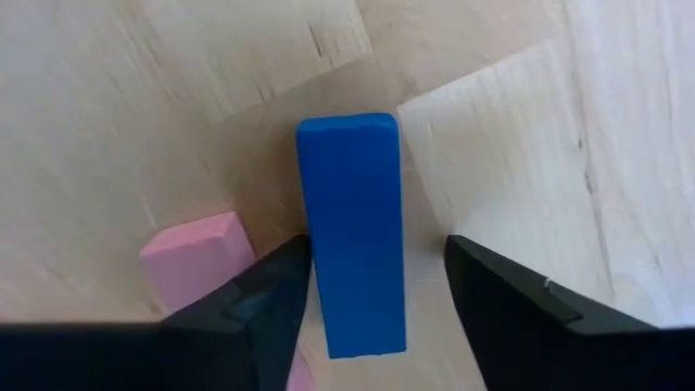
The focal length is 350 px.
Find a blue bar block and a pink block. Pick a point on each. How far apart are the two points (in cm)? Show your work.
Blue bar block: at (350, 227), depth ≈ 8.6 cm
Pink block: at (196, 261), depth ≈ 9.2 cm
Difference across the image ≈ 4.1 cm
Depth difference = 9.2 − 8.6 = 0.6 cm
Straight-line distance = √(difference across the image² + depth difference²) = √(4.1² + 0.6²) = 4.1 cm
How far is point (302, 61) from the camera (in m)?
0.081
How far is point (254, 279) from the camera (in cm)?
7.4
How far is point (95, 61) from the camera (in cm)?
7.8
